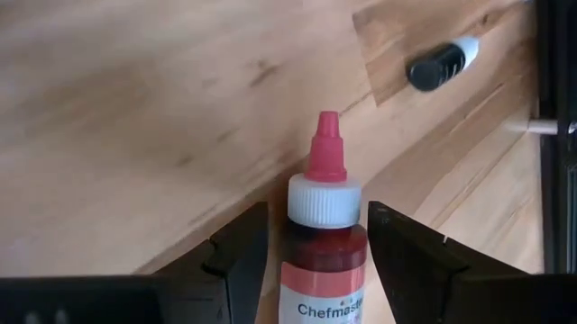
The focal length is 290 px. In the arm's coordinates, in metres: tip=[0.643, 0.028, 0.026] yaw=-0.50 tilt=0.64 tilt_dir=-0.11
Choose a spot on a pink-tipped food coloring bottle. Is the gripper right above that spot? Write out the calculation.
Pink-tipped food coloring bottle: at (322, 216)
Spot straight below the gripper: (321, 212)
Offset right in the picture ≈ -0.007 m
Offset up in the picture ≈ 0.002 m
Picture right, in the arm's axes = (cos(yaw), sin(yaw)) = (cos(-0.50), sin(-0.50)) = (0.878, -0.479)
Picture up, in the arm's axes = (-sin(yaw), cos(yaw)) = (0.479, 0.878)
Move = offset right * picture right + offset up * picture up = -0.007 * (0.878, -0.479) + 0.002 * (0.479, 0.878) = (-0.005, 0.005) m
Goal = tip + move = (0.643, 0.028) + (-0.005, 0.005) = (0.638, 0.033) m
Distance to move = sqrt((-0.005)^2 + 0.005^2) = 0.007 m
Lined up (within 0.02 m)? 0.007 < 0.02, so yes
